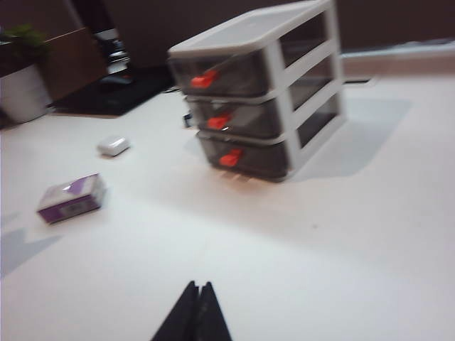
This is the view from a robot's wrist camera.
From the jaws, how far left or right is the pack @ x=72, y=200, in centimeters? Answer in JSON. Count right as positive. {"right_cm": -20.1}
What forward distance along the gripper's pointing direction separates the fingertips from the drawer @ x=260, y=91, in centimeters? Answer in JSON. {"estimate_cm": 24.8}
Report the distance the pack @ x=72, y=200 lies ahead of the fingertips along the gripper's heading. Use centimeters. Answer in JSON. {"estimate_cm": 26.8}
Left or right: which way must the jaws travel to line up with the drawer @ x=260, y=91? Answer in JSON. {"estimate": "right"}
